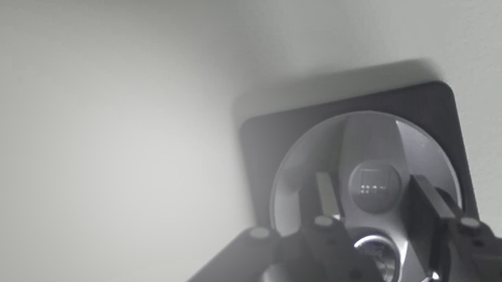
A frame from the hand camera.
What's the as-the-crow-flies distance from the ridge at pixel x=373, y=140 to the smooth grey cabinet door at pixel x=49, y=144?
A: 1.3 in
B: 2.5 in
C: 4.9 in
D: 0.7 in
C
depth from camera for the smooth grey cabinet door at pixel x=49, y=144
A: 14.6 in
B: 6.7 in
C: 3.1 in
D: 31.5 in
B
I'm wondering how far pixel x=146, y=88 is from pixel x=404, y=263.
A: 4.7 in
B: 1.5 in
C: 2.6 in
A
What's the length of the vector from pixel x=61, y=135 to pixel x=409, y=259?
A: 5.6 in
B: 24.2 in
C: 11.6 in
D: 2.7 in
A
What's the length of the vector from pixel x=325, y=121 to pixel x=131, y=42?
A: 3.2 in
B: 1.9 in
A
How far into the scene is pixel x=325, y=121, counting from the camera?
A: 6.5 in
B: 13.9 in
A
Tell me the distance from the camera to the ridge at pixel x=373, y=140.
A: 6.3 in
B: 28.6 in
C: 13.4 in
A
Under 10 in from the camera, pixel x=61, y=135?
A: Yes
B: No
A
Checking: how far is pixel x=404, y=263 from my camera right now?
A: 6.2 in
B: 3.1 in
A
